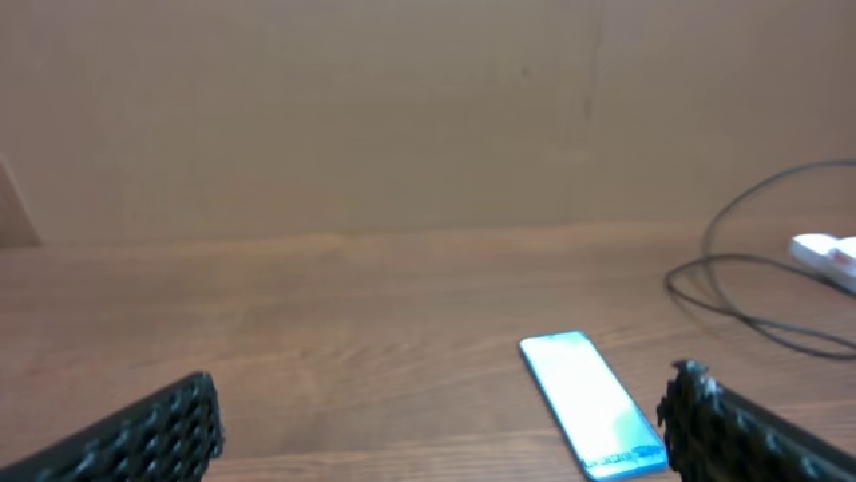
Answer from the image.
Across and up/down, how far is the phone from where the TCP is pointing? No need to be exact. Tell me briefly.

That's 156 mm right and 238 mm down.

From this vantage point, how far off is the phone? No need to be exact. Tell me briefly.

Depth: 369 mm.

